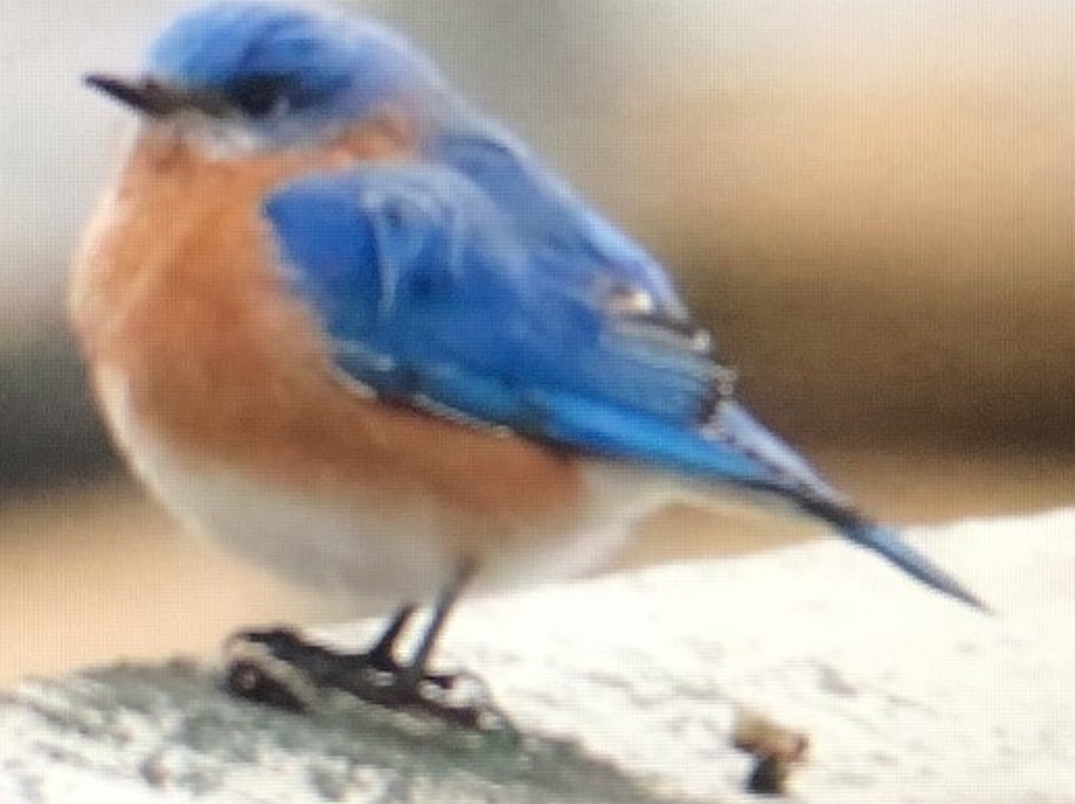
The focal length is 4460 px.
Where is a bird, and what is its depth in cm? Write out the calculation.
Position in the image: (398, 341)
Opposite edges: (90, 82), (982, 603)
Size in the image = √((982 − 90)² + (603 − 82)²) = 1033 px
Physical size ≈ 14.5 cm
Distance = focal length × physical size / size in the image = 4460 × 14.5 / 1033 = 62.6 cm
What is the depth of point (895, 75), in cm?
65.4
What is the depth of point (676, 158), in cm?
64.6
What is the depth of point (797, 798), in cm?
62.7
